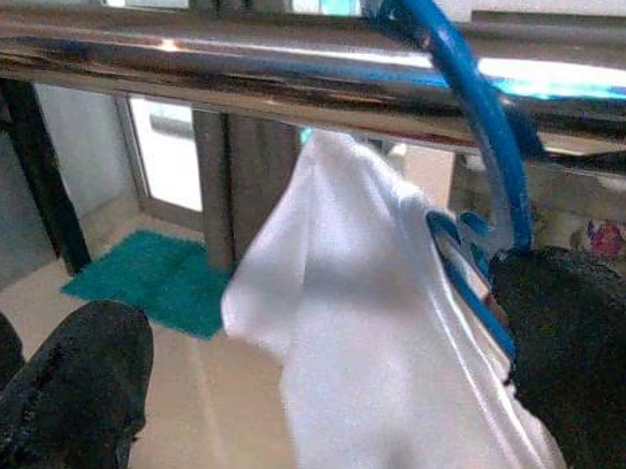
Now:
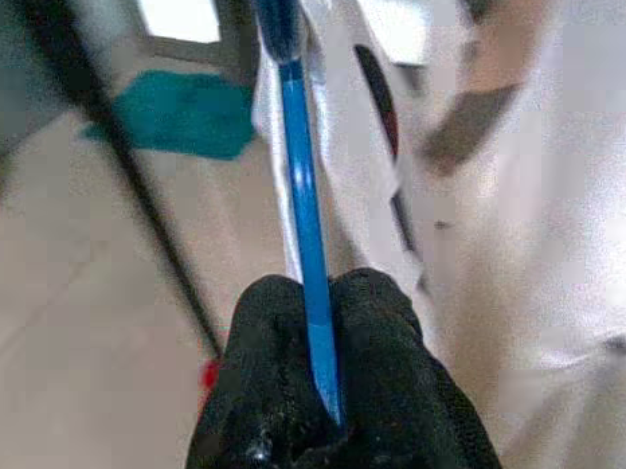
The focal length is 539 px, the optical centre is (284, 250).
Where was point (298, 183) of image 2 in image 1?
moved
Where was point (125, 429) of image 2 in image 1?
out of view
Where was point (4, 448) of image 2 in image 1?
out of view
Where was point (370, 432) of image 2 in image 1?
on the gripper
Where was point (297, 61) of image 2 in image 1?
moved
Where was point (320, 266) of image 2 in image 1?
moved
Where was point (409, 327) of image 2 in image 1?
on the gripper
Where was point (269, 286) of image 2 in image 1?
on the gripper
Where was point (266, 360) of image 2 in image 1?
on the gripper
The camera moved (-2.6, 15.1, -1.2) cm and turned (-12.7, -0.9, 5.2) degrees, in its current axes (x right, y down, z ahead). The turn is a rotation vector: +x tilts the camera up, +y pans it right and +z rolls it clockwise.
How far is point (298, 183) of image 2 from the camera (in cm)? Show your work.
In image 1: it moved, so can't triangulate
Depth ≈ 7.7 cm
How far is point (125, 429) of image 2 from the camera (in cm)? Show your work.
In image 1: out of view, so can't triangulate
Depth ≈ 88.5 cm
